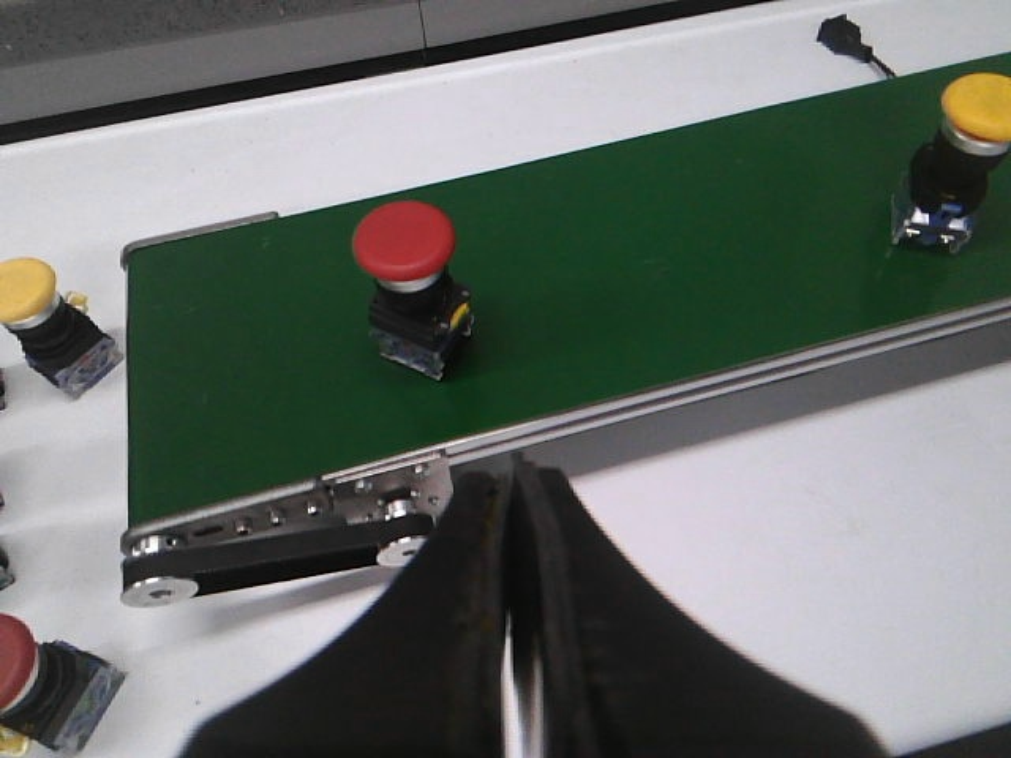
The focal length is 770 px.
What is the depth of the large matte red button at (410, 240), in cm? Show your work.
Physical size: about 3.7 cm
Opposite edges: (353, 240), (454, 240)
Apparent size = 454 - 353 = 101 px
Distance = focal length * physical size / apparent size = 770 * 3.7 / 101 = 28.2 cm
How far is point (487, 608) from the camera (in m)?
0.080
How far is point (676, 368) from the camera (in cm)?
33.5
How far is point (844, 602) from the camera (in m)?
0.348
